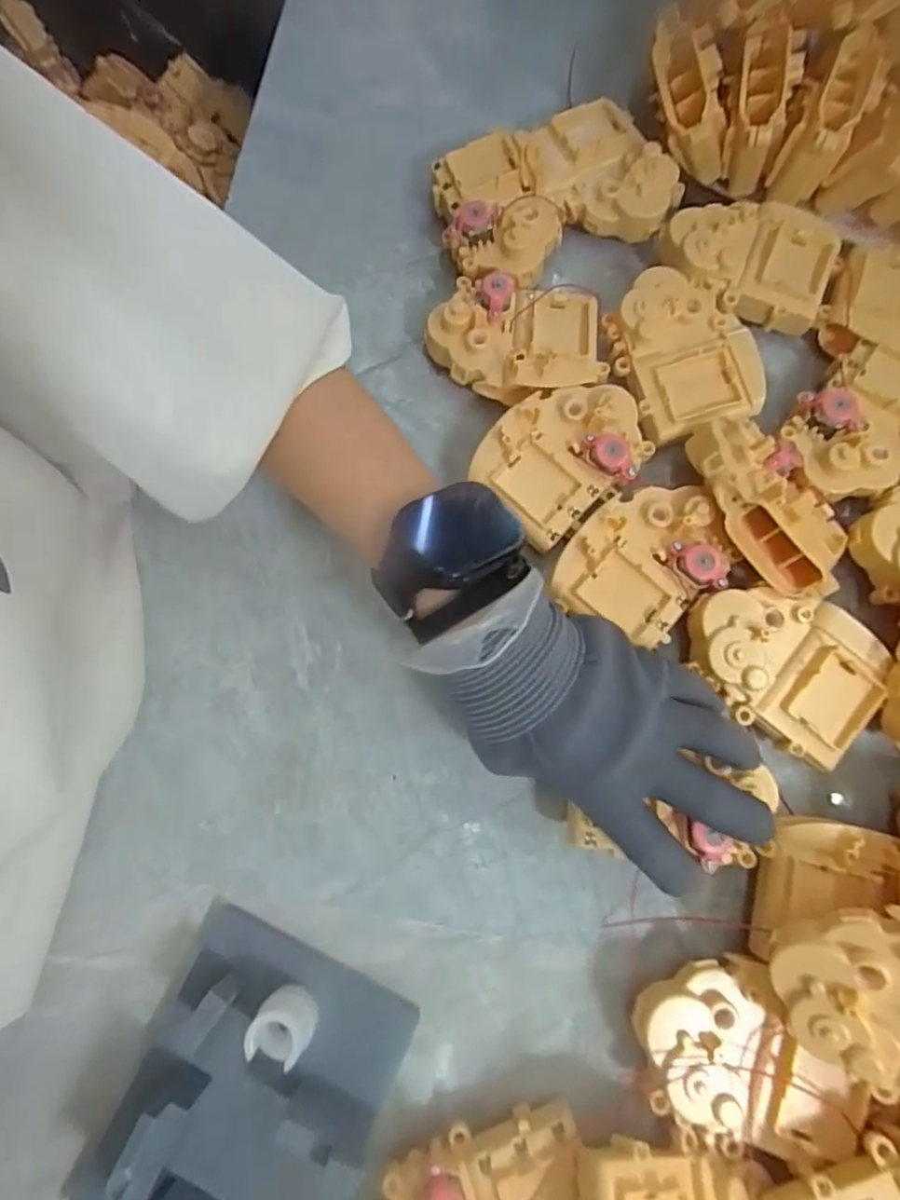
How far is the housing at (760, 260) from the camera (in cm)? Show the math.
Edge pixels: (662, 229), (826, 288)
True size ≈ 10.5 cm
Size in pixels = √((826 − 662)² + (288 − 229)²) = 174 px
Focal length ≈ 610 px
Depth = focal length × true size ÷ size in pixels = 610 × 10.5 ÷ 174 = 36.8 cm
